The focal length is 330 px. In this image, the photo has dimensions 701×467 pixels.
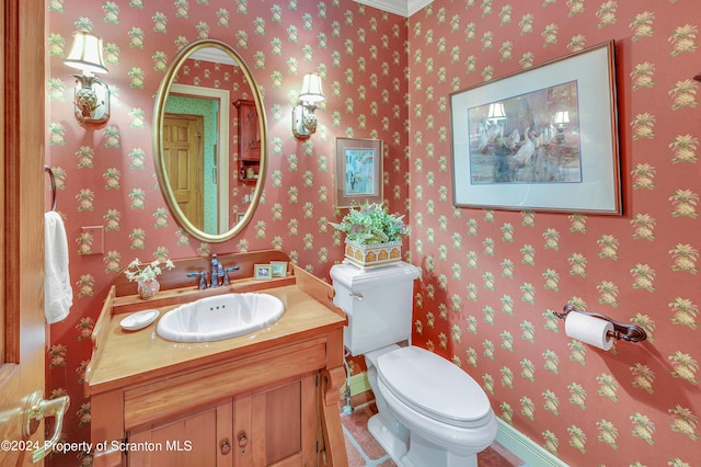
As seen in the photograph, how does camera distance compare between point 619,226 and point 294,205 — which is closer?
point 619,226

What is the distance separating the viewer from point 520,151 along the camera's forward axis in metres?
1.66

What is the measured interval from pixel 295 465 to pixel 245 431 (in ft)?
0.98

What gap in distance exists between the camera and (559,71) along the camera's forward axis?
4.86 ft

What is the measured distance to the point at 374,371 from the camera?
1.97 meters

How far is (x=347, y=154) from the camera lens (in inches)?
83.7

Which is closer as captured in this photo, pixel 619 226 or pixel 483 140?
pixel 619 226

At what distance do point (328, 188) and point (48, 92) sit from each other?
53.0 inches

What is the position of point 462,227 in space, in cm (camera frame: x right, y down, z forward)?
(67, -4, 200)

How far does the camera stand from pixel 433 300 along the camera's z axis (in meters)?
2.24

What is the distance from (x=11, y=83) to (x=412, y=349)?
5.97 feet

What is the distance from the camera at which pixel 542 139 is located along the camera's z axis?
1564 millimetres

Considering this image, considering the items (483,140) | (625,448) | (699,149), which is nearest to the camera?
(699,149)

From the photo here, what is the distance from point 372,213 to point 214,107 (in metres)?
1.03

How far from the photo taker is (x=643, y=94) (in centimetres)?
126

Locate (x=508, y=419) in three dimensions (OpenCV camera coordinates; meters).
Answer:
(0.85, 1.00, 1.80)

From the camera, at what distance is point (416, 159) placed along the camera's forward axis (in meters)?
2.34

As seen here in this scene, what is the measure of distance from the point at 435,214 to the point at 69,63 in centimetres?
198

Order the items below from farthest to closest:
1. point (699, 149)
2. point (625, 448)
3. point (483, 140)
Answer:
point (483, 140) > point (625, 448) > point (699, 149)

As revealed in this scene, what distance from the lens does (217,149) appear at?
171 centimetres

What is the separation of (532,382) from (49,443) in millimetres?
1838

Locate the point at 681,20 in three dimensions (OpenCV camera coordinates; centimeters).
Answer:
(115, -74, 116)
